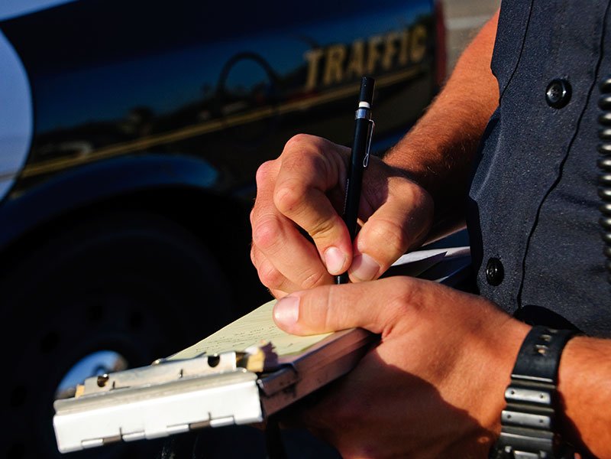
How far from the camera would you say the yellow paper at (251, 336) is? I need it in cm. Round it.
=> ~64 centimeters.
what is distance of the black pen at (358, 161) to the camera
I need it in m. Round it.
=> ~0.72 meters.
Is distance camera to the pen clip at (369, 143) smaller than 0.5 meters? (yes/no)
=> No.
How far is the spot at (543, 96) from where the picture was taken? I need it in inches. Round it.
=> ~27 inches.
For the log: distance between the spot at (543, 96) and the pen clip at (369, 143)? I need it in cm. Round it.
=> ~11 centimeters.
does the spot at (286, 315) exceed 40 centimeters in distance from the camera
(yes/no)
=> Yes.
